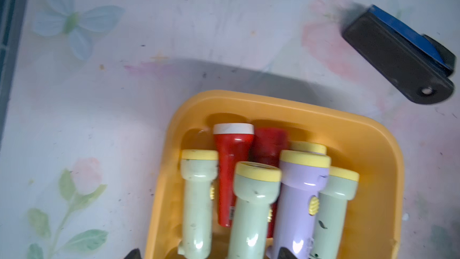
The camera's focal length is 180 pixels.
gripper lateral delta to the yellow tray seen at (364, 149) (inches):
right by 7.2
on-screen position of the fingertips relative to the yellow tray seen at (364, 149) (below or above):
below
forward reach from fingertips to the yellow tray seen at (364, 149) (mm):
126
